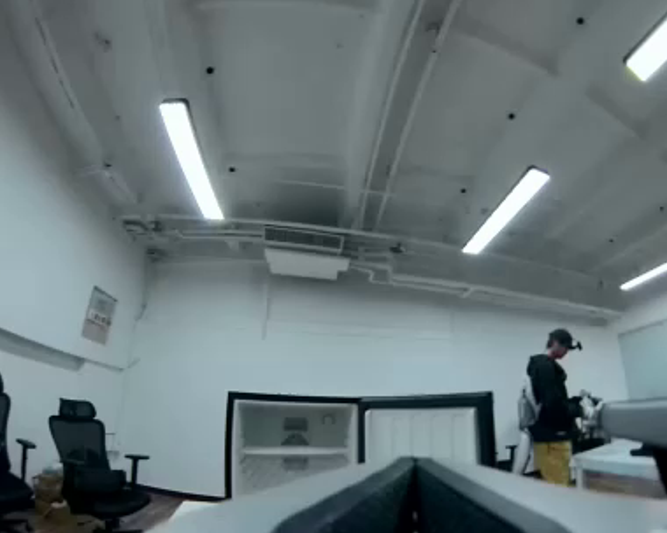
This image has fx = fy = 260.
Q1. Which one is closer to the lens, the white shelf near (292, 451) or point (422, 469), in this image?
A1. point (422, 469)

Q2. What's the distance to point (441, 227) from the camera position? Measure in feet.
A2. 11.2

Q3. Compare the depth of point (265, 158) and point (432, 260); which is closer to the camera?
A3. point (265, 158)

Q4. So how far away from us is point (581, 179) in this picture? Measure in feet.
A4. 7.5

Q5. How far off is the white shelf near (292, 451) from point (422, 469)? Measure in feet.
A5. 3.1

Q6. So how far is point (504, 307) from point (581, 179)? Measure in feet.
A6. 7.0

